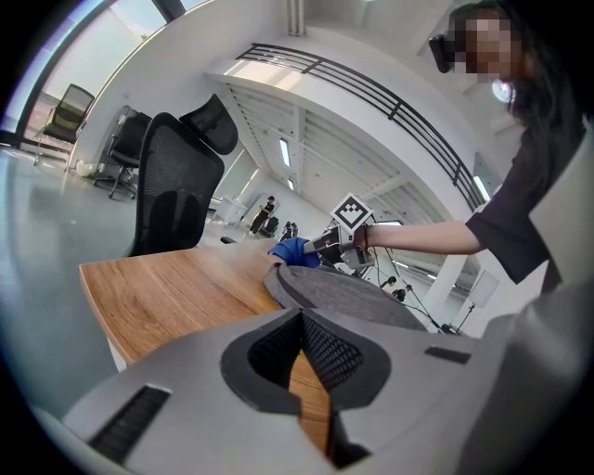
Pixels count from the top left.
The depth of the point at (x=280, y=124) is 2.555 m.
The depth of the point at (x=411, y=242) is 0.277 m.
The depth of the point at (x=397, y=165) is 1.511 m.
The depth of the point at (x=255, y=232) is 4.732 m.
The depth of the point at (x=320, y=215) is 4.805 m.
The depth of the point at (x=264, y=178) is 4.833 m.
